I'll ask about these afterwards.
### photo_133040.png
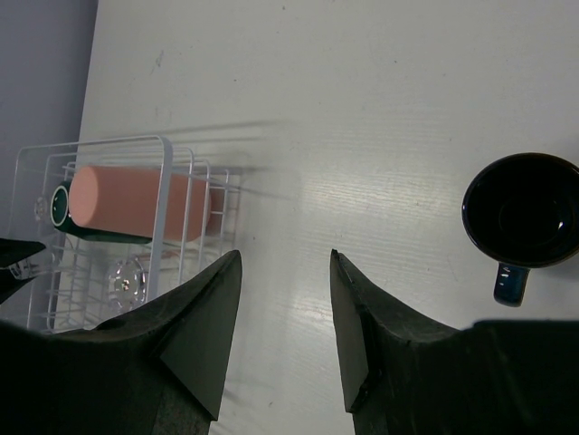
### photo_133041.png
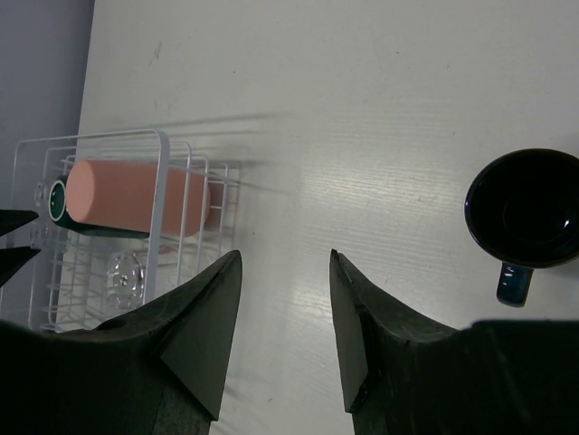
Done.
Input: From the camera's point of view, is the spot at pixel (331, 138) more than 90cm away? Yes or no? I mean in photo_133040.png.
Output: no
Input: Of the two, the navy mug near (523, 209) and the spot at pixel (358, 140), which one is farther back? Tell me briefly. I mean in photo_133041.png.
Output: The spot at pixel (358, 140), I'd say.
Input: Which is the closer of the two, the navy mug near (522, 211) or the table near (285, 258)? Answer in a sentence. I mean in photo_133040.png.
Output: The navy mug is in front.
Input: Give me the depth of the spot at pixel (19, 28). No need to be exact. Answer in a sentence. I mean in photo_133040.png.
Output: The spot at pixel (19, 28) sits about 64cm away.
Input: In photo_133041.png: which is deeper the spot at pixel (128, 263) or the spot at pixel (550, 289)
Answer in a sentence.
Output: The spot at pixel (128, 263) is the farther one.
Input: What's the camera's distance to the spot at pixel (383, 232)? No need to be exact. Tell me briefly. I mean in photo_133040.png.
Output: Close to 32cm.
